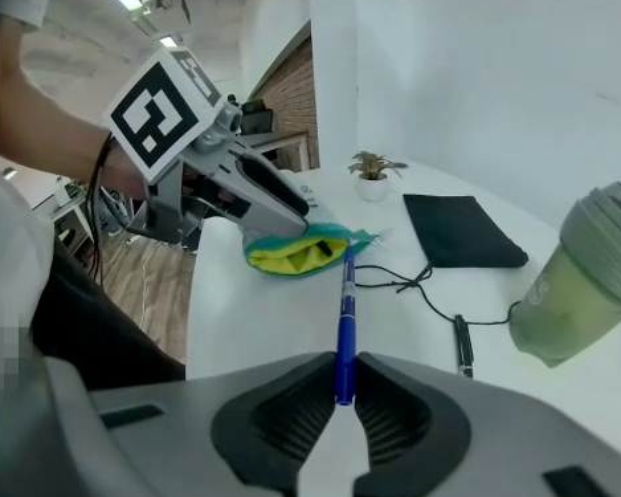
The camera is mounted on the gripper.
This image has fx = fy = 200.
depth of the blue pen at pixel (346, 320)
(Unit: metres)
=> approximately 0.122 metres
What is the depth value of the surface at (213, 122)? (Unit: metres)
=> approximately 0.155 metres
The surface at (486, 329) — depth? (Unit: metres)
=> approximately 0.133 metres
quick q: the surface at (269, 92) under 1 metre from the cam?
=> no
How far back is the surface at (261, 147) relative to the surface at (343, 153), as seen by the camera? (Unit: metres)
=> approximately 0.605 metres
The surface at (242, 221) or the surface at (501, 147), which one's closer?
=> the surface at (242, 221)
If I drew a straight line from the surface at (269, 92) to the blue pen at pixel (346, 320), how long would it be? (Unit: metres)
=> approximately 3.476 metres
What is the true 3D distance from the surface at (213, 122) to the surface at (242, 221)? (Unit: metres)
=> approximately 0.092 metres
